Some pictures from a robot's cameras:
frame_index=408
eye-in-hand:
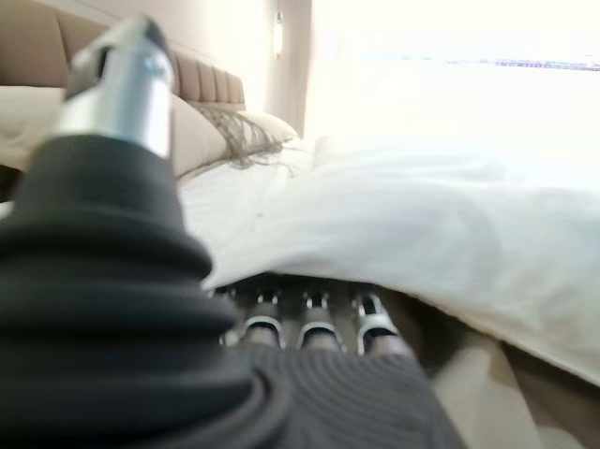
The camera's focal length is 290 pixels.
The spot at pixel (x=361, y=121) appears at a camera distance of 3.37 m.
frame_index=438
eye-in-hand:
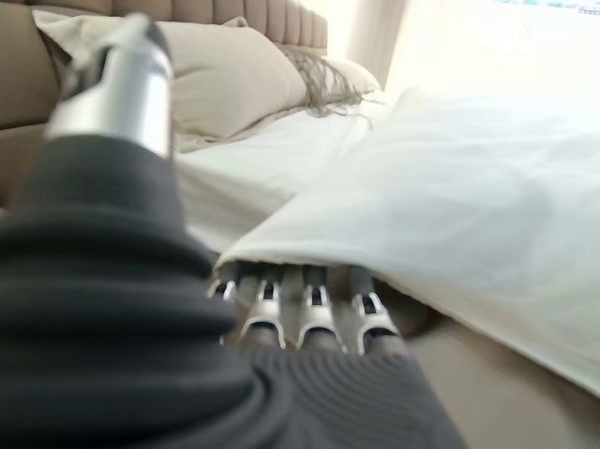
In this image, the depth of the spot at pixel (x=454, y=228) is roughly 0.17 m.
